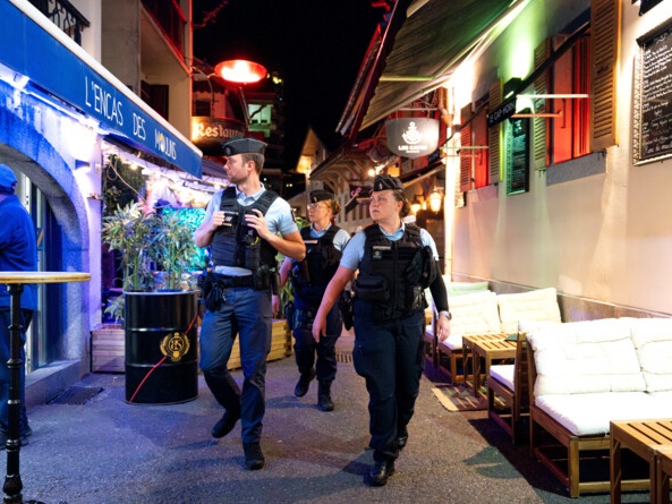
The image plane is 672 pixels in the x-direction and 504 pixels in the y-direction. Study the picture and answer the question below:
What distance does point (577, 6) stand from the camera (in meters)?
7.09

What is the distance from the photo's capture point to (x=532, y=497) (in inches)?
146

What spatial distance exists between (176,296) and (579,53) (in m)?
5.32

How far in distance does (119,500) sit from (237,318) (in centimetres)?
139

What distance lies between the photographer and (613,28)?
6.04 meters

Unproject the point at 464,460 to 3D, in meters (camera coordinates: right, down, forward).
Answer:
(0.93, 1.51, 4.36)

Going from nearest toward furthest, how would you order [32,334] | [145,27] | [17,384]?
[17,384]
[32,334]
[145,27]

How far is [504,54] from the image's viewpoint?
9.56 metres

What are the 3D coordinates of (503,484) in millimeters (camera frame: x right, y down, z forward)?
(1090, 1512, 3915)

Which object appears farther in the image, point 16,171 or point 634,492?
point 16,171

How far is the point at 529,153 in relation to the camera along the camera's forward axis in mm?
8486

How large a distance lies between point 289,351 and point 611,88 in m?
5.35

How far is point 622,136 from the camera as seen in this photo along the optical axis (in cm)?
605

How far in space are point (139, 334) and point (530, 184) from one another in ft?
18.6

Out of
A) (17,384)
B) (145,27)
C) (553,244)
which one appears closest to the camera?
(17,384)

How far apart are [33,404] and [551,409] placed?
15.4 feet

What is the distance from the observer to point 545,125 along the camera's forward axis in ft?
25.4

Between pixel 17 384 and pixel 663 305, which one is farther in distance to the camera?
pixel 663 305

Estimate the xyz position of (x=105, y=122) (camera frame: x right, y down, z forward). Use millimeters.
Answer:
(-1908, -1071, 4924)

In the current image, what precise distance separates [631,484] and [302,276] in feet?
11.1

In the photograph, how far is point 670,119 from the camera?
523 centimetres

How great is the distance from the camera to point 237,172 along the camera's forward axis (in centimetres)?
437

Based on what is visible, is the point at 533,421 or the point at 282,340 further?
the point at 282,340
